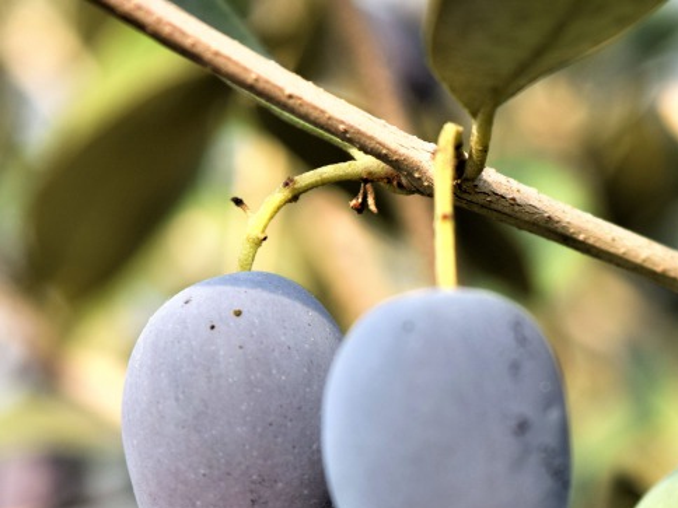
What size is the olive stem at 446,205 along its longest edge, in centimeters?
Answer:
~1.1 cm.
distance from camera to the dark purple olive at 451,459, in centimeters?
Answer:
~11.7 cm.
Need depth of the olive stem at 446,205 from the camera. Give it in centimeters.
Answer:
~12.6 cm.
